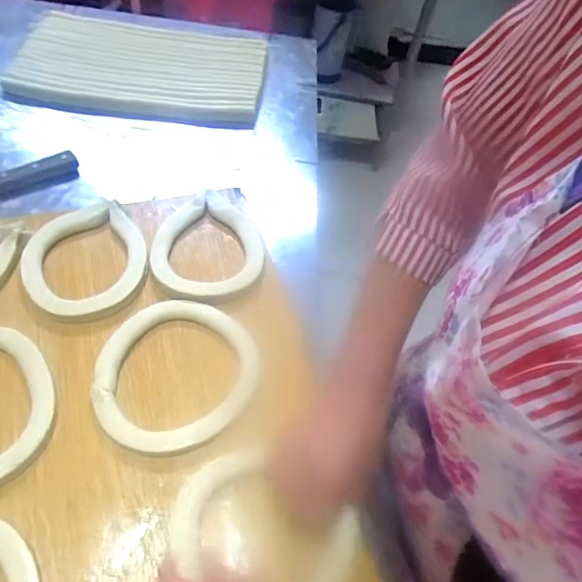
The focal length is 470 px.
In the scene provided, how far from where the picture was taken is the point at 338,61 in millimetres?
2233

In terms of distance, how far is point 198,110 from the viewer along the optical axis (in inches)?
30.90

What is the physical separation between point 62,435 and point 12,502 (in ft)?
0.214

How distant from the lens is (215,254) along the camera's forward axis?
0.620 m

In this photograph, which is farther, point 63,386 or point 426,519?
point 63,386

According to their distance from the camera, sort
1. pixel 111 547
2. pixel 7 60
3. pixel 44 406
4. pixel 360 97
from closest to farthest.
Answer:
1. pixel 111 547
2. pixel 44 406
3. pixel 7 60
4. pixel 360 97

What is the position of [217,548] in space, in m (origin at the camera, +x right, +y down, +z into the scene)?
(-0.062, 0.216, 0.393)

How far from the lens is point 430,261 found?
0.386 meters

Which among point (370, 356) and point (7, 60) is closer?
point (370, 356)

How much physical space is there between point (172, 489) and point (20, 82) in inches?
28.30

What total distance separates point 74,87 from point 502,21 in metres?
0.699

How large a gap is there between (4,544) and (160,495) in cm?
12.8

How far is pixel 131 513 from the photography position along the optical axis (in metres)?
0.412

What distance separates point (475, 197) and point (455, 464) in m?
0.211

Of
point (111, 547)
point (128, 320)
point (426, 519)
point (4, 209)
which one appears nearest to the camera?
point (426, 519)

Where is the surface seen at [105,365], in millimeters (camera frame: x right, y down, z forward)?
(-191, 76, 479)

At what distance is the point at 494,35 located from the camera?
0.321m

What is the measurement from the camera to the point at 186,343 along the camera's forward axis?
52.4 centimetres

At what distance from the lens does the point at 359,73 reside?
239.1cm

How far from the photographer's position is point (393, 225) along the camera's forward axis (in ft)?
1.284

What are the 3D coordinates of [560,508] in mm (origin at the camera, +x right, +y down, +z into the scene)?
(105, 85, 186)

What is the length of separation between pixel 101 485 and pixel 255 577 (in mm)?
157

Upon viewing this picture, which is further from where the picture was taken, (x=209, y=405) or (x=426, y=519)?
(x=209, y=405)
